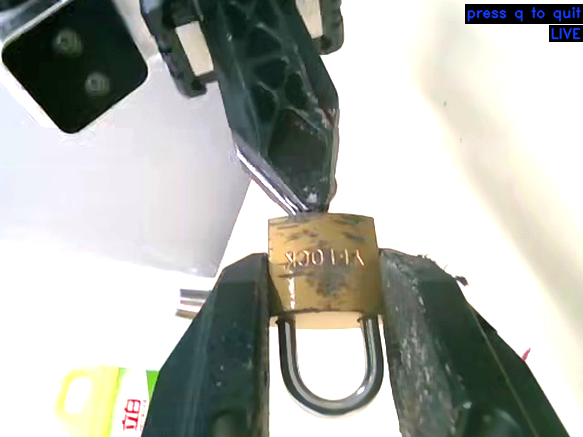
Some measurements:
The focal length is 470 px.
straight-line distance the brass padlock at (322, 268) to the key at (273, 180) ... 3 cm
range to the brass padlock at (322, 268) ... 9 cm
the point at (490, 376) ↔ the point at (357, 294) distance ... 3 cm
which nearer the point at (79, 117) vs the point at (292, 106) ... The point at (292, 106)
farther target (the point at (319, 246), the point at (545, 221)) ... The point at (545, 221)
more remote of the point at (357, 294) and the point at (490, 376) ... The point at (357, 294)
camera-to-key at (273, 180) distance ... 11 cm
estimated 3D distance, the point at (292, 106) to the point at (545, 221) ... 12 cm
